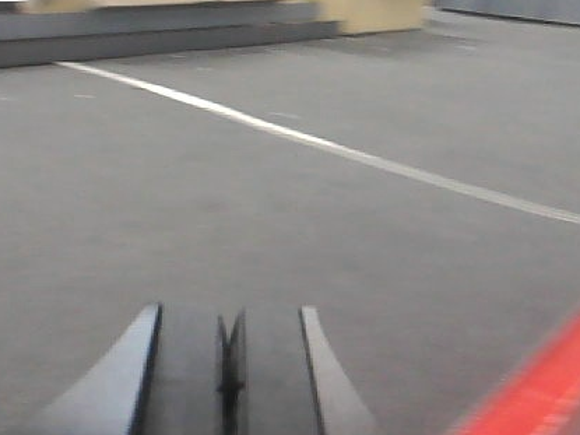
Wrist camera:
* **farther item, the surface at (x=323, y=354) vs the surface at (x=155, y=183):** surface at (x=155, y=183)
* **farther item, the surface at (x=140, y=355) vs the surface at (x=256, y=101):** surface at (x=256, y=101)
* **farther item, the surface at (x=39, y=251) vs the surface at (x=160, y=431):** surface at (x=39, y=251)
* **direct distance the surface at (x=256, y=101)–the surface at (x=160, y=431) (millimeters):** 847
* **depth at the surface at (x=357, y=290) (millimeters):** 464
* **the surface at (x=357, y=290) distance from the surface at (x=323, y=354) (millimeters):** 353
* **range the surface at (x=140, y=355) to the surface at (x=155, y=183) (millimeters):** 519
